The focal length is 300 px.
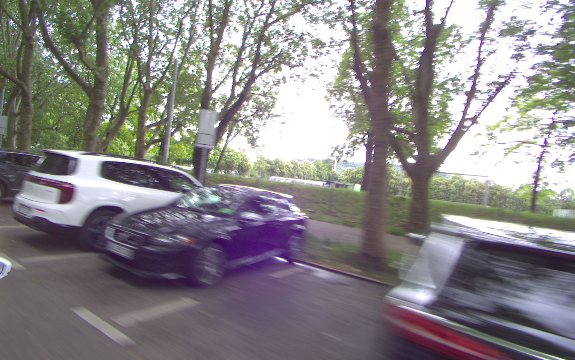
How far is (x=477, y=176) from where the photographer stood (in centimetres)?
1861

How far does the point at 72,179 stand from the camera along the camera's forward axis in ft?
15.8

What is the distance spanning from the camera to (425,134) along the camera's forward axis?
12.4 metres

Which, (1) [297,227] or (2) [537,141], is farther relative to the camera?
(2) [537,141]

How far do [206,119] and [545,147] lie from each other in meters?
24.0

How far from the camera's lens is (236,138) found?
41.3m

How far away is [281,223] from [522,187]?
27.2 metres

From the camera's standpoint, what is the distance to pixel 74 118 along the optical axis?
4896 centimetres

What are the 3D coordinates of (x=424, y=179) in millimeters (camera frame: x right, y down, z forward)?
(5662, -331, 12344)

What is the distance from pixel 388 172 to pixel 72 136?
47970mm

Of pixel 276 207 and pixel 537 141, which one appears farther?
pixel 537 141

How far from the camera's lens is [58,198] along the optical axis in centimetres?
461

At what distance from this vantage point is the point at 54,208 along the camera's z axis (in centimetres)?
460

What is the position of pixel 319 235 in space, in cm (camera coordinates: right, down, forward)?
(94, 140, 905)

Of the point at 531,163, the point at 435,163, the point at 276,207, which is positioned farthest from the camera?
the point at 531,163

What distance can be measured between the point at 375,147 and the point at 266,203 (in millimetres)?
2916

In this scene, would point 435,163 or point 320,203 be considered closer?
point 435,163

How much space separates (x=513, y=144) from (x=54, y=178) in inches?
1214

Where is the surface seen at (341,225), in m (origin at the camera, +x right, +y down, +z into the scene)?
(2.30, 1.57, 12.82)

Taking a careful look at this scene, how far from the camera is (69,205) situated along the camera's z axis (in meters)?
4.71

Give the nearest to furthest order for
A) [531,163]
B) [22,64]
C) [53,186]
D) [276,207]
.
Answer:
[53,186] → [276,207] → [22,64] → [531,163]

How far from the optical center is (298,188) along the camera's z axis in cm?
2180

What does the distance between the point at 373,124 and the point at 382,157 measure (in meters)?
0.79
